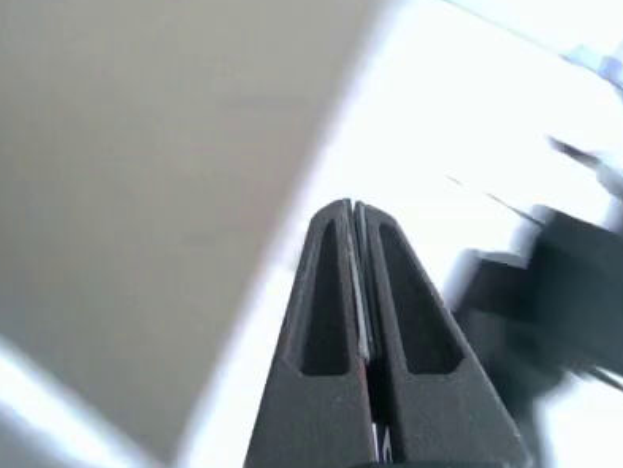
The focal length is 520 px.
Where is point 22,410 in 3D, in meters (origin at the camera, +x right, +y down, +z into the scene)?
(-0.409, 0.250, 0.722)

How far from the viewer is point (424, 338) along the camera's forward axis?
7.9 centimetres

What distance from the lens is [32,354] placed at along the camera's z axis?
0.778 m

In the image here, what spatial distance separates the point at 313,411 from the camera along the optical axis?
0.225 ft

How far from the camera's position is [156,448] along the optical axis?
722mm

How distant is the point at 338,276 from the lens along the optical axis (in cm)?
9.1

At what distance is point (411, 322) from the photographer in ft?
0.268

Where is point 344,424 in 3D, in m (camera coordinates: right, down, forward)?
(0.004, 0.025, 0.067)

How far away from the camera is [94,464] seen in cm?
73.0

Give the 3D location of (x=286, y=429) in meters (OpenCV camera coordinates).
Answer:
(-0.003, 0.025, 0.066)

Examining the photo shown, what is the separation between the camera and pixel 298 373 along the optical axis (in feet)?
0.242

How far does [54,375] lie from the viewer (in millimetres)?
775
